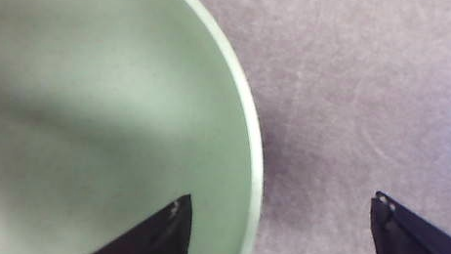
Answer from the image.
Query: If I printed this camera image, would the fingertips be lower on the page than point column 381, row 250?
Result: No.
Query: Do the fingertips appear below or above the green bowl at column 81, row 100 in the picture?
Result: Below.
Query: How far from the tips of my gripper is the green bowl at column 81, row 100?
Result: 122 mm.
